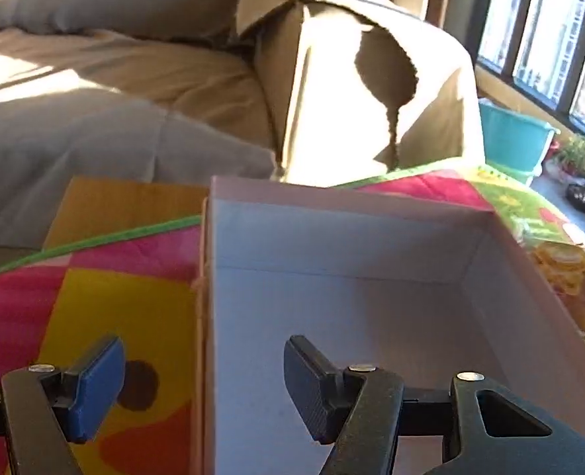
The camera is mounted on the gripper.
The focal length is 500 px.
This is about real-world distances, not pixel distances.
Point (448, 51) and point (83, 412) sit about 67.5 centimetres from each other.
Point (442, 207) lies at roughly 30.9 centimetres from the camera.
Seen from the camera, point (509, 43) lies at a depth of 312.3 centimetres.
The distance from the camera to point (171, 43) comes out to 108.9 centimetres.
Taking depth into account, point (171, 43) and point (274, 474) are 108.9 centimetres apart.
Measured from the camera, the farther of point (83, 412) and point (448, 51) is point (448, 51).
